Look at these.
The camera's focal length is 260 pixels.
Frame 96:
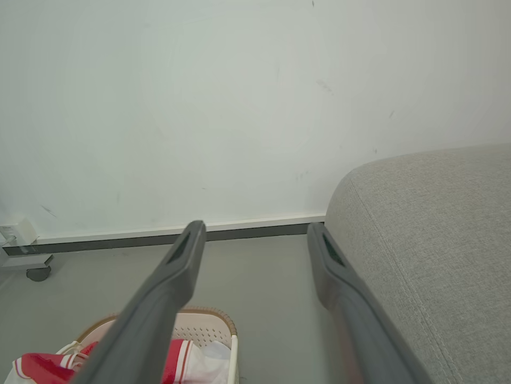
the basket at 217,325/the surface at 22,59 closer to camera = the basket at 217,325
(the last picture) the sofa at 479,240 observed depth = 241 millimeters
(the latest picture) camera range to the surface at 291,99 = 637 millimeters
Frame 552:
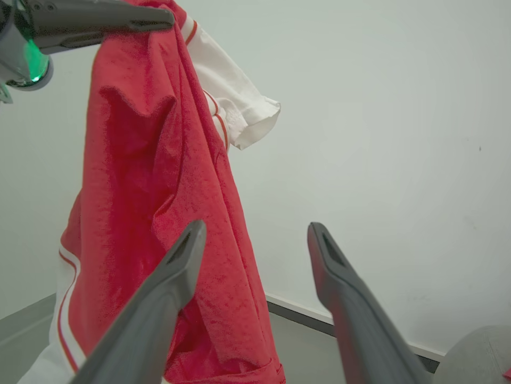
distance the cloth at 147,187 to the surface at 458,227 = 677 millimeters
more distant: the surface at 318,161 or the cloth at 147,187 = the surface at 318,161
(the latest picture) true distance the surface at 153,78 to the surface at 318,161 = 597 millimeters
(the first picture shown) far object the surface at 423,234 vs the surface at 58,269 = the surface at 58,269
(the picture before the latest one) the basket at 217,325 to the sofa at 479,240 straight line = 412 millimeters
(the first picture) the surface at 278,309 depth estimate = 605 millimeters
